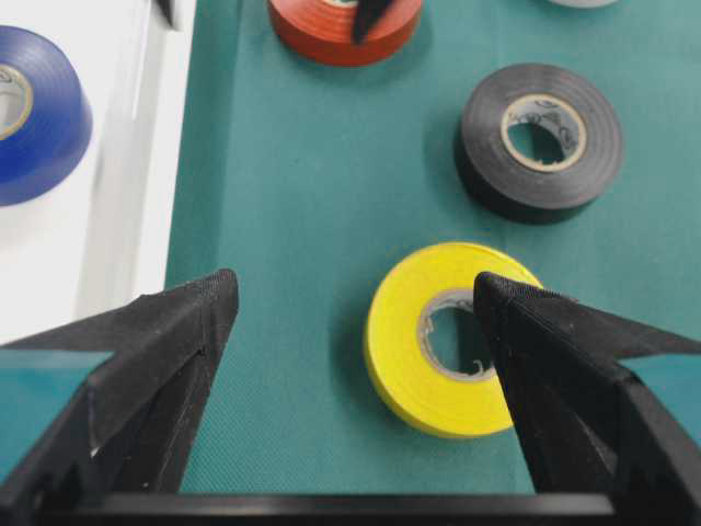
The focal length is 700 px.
the yellow roll located at (455,341) camera range	28 cm
point (584,274) z distance from camera	29 cm
point (101,293)/point (138,252) farther from lens	point (101,293)
point (276,36) z distance from camera	32 cm
distance camera to point (77,194)	29 cm
distance from camera to point (226,249)	29 cm
sensor-to-point (249,409) distance	26 cm
